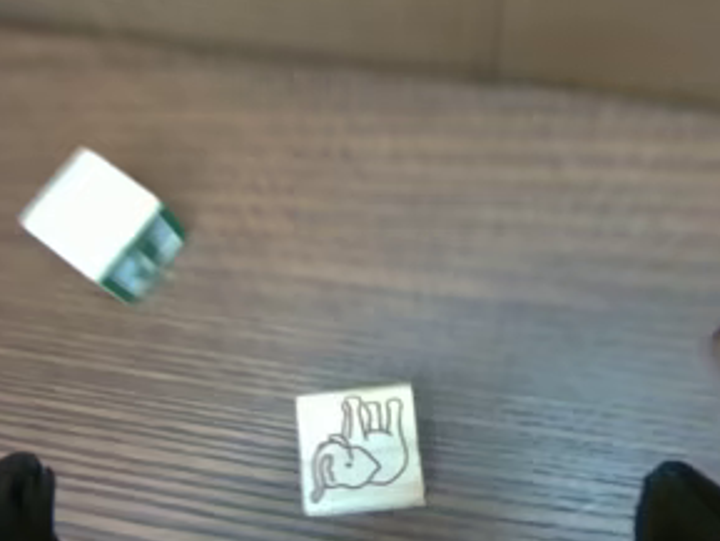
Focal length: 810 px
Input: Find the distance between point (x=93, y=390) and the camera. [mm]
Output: approximately 256 millimeters
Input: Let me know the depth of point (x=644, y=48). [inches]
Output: approximately 9 inches
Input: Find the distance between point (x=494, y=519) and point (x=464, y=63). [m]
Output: approximately 0.14 meters
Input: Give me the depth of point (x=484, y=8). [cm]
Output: approximately 24 centimeters
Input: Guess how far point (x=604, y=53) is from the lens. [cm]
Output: approximately 25 centimeters
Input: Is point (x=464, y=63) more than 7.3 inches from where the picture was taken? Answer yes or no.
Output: yes
